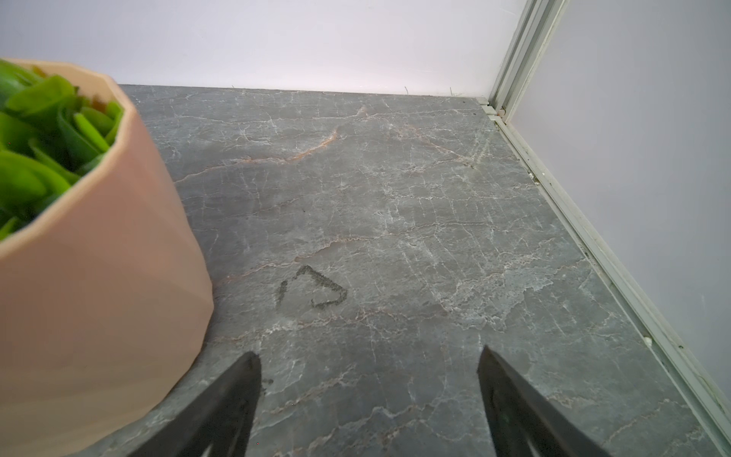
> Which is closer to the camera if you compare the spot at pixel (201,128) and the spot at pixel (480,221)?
the spot at pixel (480,221)
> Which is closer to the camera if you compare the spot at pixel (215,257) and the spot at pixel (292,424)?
the spot at pixel (292,424)
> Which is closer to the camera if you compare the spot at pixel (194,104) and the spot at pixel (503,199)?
the spot at pixel (503,199)
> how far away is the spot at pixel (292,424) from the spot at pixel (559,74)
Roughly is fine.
approximately 46cm
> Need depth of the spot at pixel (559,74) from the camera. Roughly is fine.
approximately 34cm
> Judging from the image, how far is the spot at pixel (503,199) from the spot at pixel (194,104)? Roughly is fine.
approximately 39cm
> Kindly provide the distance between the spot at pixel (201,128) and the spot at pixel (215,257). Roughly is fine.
approximately 18cm
